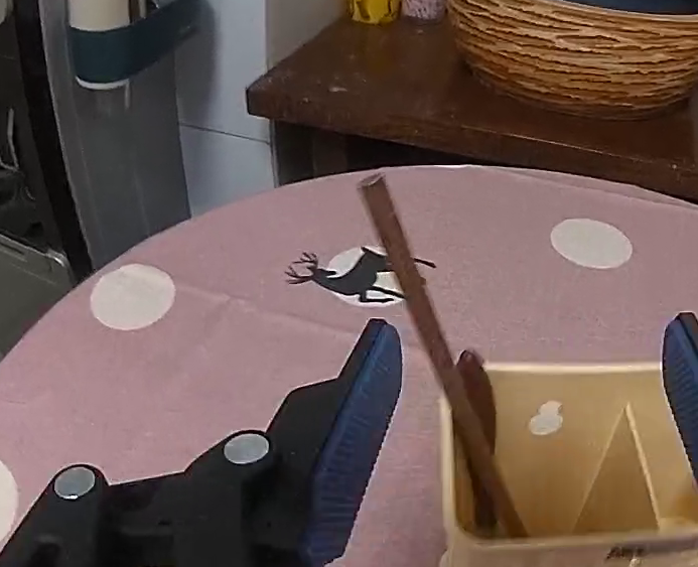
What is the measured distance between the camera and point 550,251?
0.493 m

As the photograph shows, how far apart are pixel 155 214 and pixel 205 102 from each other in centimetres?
18.6

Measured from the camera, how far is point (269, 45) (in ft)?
2.536

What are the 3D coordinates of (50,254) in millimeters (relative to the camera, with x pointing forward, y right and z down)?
(749, -398, -20)

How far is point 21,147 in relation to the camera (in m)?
0.680

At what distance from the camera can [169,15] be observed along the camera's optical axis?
647mm

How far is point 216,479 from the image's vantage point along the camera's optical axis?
0.086m

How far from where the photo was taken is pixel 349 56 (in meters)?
0.809

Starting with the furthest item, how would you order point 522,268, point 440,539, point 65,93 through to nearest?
1. point 65,93
2. point 522,268
3. point 440,539

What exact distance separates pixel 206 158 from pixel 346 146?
279 millimetres

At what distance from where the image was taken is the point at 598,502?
23.3 centimetres

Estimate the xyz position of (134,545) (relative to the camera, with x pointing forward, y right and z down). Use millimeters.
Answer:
(84, -35, 40)

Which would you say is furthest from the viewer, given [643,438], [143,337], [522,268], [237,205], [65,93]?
[65,93]

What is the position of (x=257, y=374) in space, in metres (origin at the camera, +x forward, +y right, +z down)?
(0.410, -0.063, 0.061)

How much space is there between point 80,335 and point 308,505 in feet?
1.314

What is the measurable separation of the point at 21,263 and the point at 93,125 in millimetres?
227

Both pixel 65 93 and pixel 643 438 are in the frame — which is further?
pixel 65 93

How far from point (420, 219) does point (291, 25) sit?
0.430 m

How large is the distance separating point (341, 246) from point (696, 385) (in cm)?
42.2

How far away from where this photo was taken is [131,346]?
42.7 centimetres

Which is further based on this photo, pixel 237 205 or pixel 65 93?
pixel 65 93

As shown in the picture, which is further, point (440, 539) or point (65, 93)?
point (65, 93)

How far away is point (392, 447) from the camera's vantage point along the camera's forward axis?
36.4 centimetres
